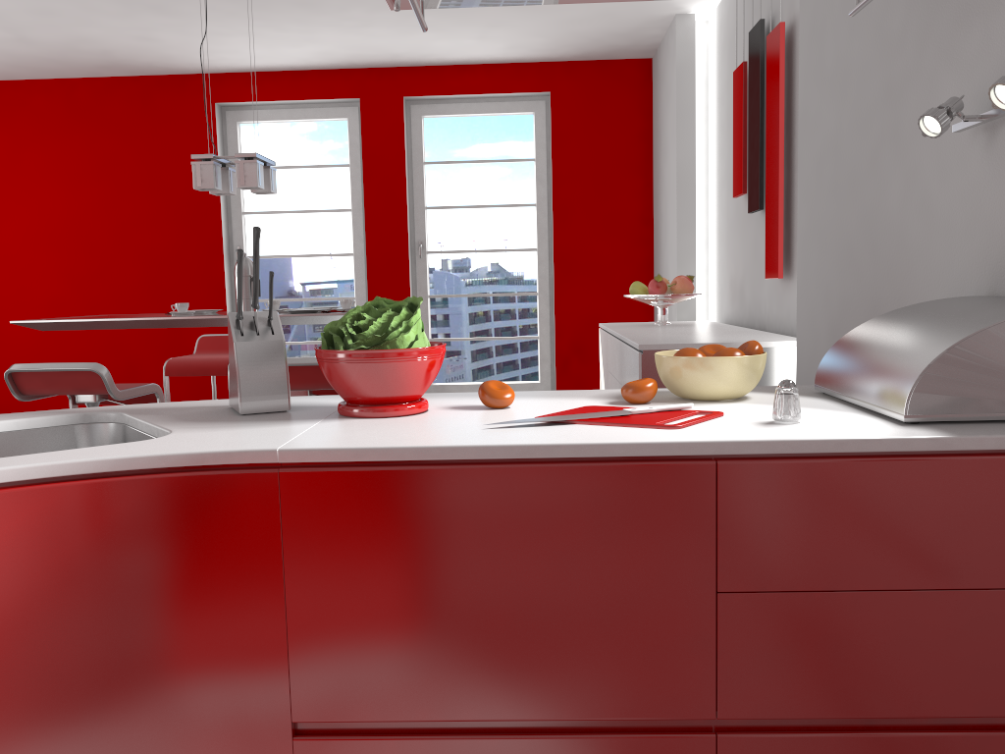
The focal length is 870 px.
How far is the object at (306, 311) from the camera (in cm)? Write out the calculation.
Edge pixels: (279, 310), (334, 310)
True size ≈ 24.5 cm
Size in the image = 334 - 279 = 55 px
Depth = focal length × true size / size in the image = 870 × 24.5 / 55 = 387.5 cm
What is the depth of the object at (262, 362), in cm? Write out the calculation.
Edge pixels: (257, 312), (260, 413)
True size ≈ 18.6 cm
Size in the image = √((260 - 257)² + (413 - 312)²) = 101 px
Depth = focal length × true size / size in the image = 870 × 18.6 / 101 = 160.2 cm
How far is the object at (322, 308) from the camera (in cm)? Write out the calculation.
Edge pixels: (295, 310), (342, 309)
True size ≈ 24.1 cm
Size in the image = √((342 - 295)² + (310 - 309)²) = 47 px
Depth = focal length × true size / size in the image = 870 × 24.1 / 47 = 446.1 cm
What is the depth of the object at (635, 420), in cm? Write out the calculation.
Edge pixels: (551, 414), (707, 421)
True size ≈ 25.0 cm
Size in the image = √((707 - 551)² + (421 - 414)²) = 156 px
Depth = focal length × true size / size in the image = 870 × 25.0 / 156 = 139.4 cm
